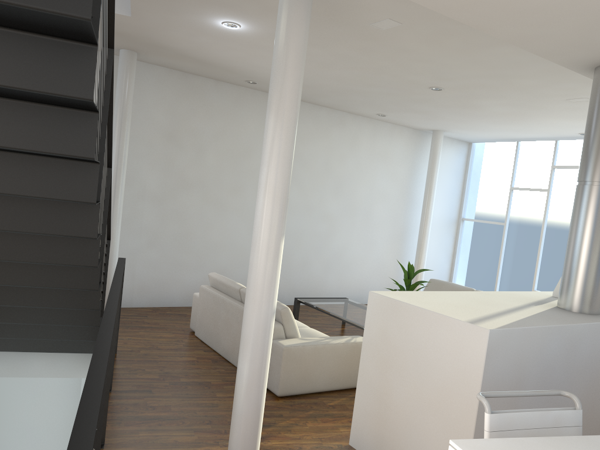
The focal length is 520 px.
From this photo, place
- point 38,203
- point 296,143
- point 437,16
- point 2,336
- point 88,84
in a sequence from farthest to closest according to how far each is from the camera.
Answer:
point 296,143, point 2,336, point 437,16, point 38,203, point 88,84

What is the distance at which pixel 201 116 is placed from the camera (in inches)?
211

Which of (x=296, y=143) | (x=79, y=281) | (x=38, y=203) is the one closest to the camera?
(x=38, y=203)

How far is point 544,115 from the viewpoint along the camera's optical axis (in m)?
5.18

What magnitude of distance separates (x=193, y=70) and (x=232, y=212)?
4.99 ft

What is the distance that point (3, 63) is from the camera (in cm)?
148

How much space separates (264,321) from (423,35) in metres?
2.13

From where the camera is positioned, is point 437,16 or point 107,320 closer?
point 107,320

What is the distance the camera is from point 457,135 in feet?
23.2

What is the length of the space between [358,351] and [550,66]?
2395 mm

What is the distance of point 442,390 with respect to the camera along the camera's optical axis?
90.8 inches

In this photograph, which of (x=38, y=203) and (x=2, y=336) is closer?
(x=38, y=203)

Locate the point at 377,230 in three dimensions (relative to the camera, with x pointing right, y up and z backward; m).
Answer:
(1.03, 0.11, -6.88)

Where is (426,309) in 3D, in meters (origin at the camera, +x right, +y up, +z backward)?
(0.59, -0.33, -2.42)

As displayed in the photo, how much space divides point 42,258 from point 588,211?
2.83 m

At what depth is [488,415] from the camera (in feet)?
4.94

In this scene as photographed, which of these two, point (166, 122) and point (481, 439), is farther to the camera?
point (166, 122)

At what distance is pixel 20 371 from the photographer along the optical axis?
3.84 m

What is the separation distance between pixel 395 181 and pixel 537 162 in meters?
1.85

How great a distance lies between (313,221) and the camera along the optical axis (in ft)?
20.7

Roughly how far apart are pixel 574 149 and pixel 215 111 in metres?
4.38

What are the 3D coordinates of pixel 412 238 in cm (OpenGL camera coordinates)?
(158, 0, -726)

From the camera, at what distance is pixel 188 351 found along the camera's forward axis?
4042 mm
